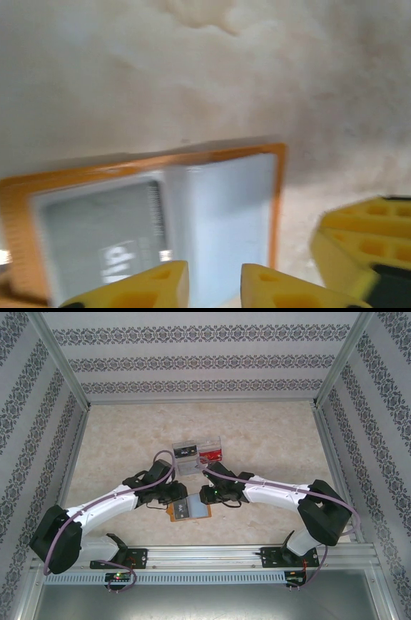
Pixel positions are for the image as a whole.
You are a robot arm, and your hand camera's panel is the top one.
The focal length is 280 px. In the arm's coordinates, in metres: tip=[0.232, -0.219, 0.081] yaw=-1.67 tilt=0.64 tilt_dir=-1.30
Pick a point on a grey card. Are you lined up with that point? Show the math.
Grey card: at (97, 236)
Where the gripper would land, going straight down: (147, 218)
Error right in the image ≈ -0.024 m
Error up in the image ≈ -0.003 m
Image right, in the arm's axes = (cos(yaw), sin(yaw)) = (cos(-1.67), sin(-1.67)) = (-0.099, -0.995)
Image up, in the arm's axes = (-sin(yaw), cos(yaw)) = (0.995, -0.099)
Move = error right × image right + error up × image up = -0.024 × (-0.099, -0.995) + (-0.003) × (0.995, -0.099) = (-0.001, 0.024) m
Target = tip + move = (0.232, -0.219) + (-0.001, 0.024) = (0.231, -0.195) m
Distance to move = √((-0.001)² + 0.024²) = 0.024 m
Lined up (within 0.02 m)? 0.024 ≥ 0.02, so no
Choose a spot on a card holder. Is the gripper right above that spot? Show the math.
Card holder: at (224, 206)
Where the gripper would land, going straight down: (147, 218)
Error right in the image ≈ 0.047 m
Error up in the image ≈ -0.002 m
Image right, in the arm's axes = (cos(yaw), sin(yaw)) = (cos(-1.67), sin(-1.67)) = (-0.099, -0.995)
Image up, in the arm's axes = (-sin(yaw), cos(yaw)) = (0.995, -0.099)
Move = error right × image right + error up × image up = 0.047 × (-0.099, -0.995) + (-0.002) × (0.995, -0.099) = (-0.007, -0.047) m
Target = tip + move = (0.232, -0.219) + (-0.007, -0.047) = (0.225, -0.266) m
Distance to move = √((-0.007)² + (-0.047)²) = 0.048 m
Lined up (within 0.02 m)? 0.048 ≥ 0.02, so no
